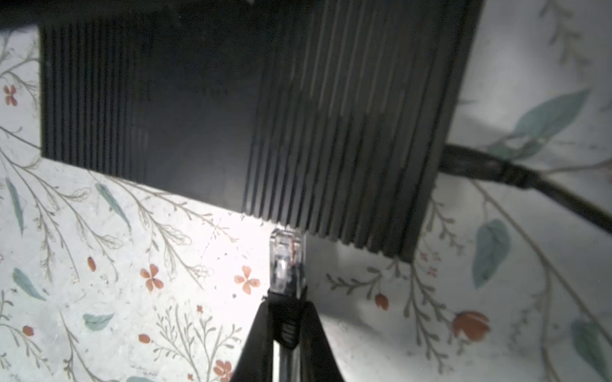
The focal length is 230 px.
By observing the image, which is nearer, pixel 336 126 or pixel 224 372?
pixel 336 126

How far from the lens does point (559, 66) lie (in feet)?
0.24

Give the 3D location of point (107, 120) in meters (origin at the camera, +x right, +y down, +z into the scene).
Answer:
(-0.071, -0.024, 0.077)

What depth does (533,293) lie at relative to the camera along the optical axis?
86mm

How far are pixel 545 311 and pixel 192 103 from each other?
13.3cm

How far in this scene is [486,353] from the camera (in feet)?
0.30

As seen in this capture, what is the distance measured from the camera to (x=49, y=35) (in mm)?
77

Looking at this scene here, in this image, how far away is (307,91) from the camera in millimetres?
63

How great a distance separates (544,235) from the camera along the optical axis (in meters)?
0.08

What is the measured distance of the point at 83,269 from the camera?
0.414 ft

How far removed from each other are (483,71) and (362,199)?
57 mm

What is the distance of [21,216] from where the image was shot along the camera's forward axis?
0.13m

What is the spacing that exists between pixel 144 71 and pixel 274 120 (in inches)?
1.86

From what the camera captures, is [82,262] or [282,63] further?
[82,262]

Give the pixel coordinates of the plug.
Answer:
(287, 260)

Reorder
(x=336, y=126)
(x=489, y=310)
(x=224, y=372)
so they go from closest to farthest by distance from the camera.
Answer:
(x=336, y=126)
(x=489, y=310)
(x=224, y=372)

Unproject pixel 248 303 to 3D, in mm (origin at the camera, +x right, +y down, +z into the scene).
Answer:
(-27, 49, 108)

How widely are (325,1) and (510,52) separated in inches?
2.38
